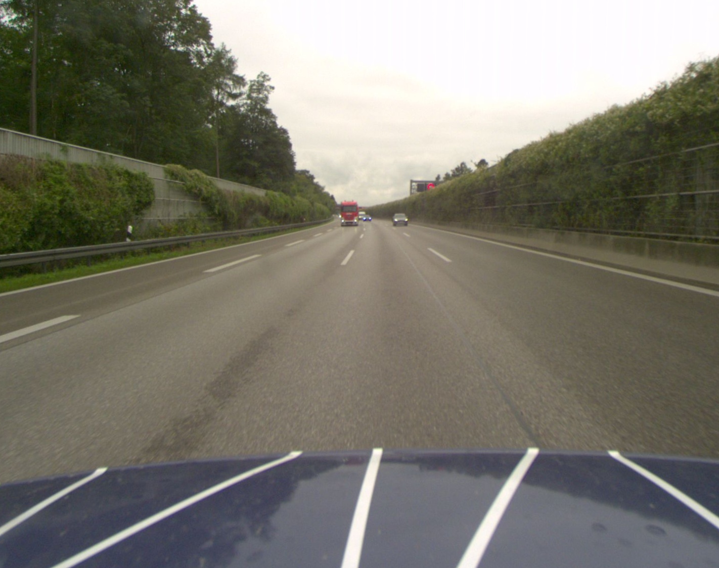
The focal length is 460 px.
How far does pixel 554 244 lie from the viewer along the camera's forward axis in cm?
1682

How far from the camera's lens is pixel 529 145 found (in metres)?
21.4

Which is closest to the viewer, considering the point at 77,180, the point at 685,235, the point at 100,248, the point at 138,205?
the point at 685,235

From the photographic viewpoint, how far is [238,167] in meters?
60.4

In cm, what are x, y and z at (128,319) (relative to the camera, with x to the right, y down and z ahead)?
(-390, 55, 820)

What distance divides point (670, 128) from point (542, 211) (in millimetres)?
9088

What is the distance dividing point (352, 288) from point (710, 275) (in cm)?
732

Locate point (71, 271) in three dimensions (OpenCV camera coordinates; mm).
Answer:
(-9705, -521, 16162)

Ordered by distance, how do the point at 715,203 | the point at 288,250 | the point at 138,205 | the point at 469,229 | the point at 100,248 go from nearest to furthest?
the point at 715,203 → the point at 100,248 → the point at 138,205 → the point at 288,250 → the point at 469,229

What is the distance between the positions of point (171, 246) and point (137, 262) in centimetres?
318

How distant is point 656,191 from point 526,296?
6095mm

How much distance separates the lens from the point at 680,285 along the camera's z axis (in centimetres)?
935

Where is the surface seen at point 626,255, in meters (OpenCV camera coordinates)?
(7.06, -0.78, 11.80)

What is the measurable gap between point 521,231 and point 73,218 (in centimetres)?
1797

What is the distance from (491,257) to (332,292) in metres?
8.20

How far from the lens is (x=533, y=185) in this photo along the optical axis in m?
20.7

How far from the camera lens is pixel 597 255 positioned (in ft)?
44.0

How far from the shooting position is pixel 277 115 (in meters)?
60.6

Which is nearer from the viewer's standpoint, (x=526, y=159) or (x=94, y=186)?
(x=94, y=186)

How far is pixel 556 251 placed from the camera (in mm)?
16322

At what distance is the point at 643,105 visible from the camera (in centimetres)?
1105

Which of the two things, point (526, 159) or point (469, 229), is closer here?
point (526, 159)

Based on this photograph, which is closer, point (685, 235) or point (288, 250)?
point (685, 235)
